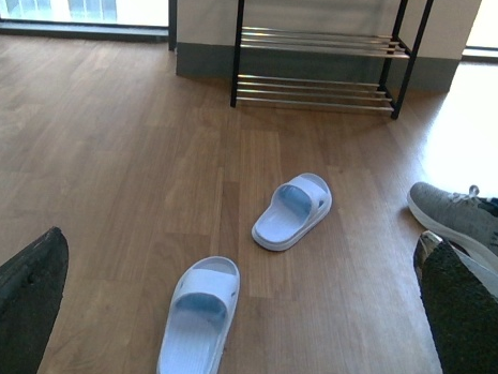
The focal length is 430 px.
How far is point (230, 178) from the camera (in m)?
0.975
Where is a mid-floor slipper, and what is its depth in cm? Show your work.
Pixel: (205, 296)
Edge pixels: (168, 319), (226, 336)
Size in pixels = √((226 − 168)² + (336 − 319)²) = 60 px
True size ≈ 8.9 cm
Depth = focal length × true size ÷ size in pixels = 430 × 8.9 ÷ 60 = 63.8 cm
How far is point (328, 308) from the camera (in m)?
0.691
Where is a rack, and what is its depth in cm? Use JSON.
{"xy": [250, 88], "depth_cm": 140.2}
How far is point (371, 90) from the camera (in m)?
1.400
